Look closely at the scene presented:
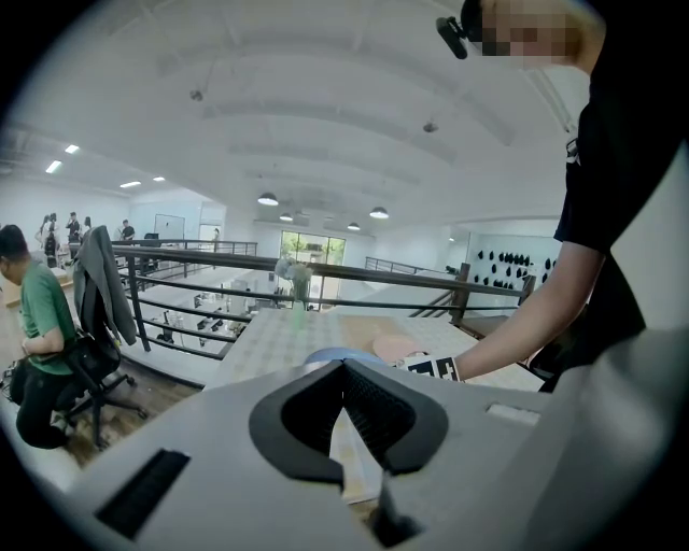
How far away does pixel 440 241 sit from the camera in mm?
3644

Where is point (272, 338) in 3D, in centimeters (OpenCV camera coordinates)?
(-27.5, 23.9, 58.7)

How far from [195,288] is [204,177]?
12.462 feet

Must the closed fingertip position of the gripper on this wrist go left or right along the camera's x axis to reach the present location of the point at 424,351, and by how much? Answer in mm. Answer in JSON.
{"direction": "right", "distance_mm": 332}

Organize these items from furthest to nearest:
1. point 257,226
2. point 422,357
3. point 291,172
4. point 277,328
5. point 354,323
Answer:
point 257,226
point 291,172
point 354,323
point 277,328
point 422,357

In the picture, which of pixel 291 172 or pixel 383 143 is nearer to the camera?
pixel 383 143

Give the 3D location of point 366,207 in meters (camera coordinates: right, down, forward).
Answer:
(0.747, -2.264, 4.969)

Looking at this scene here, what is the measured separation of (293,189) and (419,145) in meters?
3.659

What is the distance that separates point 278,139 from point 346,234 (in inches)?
143.38

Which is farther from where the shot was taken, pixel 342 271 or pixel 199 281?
pixel 199 281

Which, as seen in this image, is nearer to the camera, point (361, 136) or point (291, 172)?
point (361, 136)

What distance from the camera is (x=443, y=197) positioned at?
3.251 metres

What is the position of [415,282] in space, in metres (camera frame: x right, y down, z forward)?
(0.493, 0.035, 1.067)

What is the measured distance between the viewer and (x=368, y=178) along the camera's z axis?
12.777ft

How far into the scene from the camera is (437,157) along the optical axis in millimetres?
2695

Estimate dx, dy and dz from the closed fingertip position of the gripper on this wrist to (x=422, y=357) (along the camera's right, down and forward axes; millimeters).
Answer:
(124, 80, 130)

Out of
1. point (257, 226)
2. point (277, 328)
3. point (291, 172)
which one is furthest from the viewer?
point (257, 226)

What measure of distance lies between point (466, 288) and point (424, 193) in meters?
3.525

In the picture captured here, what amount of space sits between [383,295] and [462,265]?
5.964 ft

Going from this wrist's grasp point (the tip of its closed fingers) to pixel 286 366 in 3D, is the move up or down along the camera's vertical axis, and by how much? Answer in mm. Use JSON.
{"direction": "down", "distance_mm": 223}

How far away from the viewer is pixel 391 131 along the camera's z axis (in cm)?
232.0

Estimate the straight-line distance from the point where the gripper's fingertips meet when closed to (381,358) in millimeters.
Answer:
473

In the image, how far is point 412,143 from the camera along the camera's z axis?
98.58 inches

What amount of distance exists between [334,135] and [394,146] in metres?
1.223

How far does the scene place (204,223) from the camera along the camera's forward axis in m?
4.114

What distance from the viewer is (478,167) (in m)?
2.274

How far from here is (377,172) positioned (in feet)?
11.877
